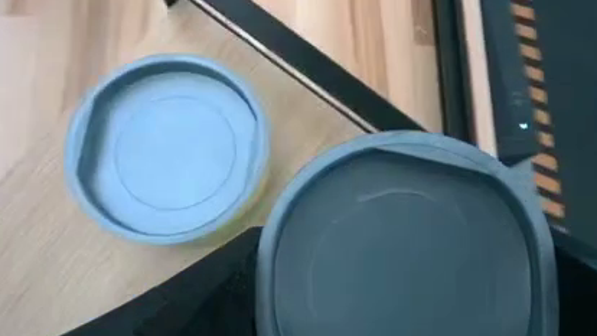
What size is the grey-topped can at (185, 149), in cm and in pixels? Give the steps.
True size ≈ 6.5 cm
Endpoints: (65, 149), (268, 149)
Size in pixels = 268 - 65 = 203 px
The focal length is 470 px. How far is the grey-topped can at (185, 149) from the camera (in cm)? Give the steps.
Distance = focal length · true size / size in pixels = 470 · 6.5 / 203 = 15.0 cm
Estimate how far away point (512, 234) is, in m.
0.104
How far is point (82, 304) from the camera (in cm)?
17.3
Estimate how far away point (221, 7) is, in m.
0.174
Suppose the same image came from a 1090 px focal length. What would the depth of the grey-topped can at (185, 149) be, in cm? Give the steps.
Distance = focal length · true size / size in pixels = 1090 · 6.5 / 203 = 34.9 cm
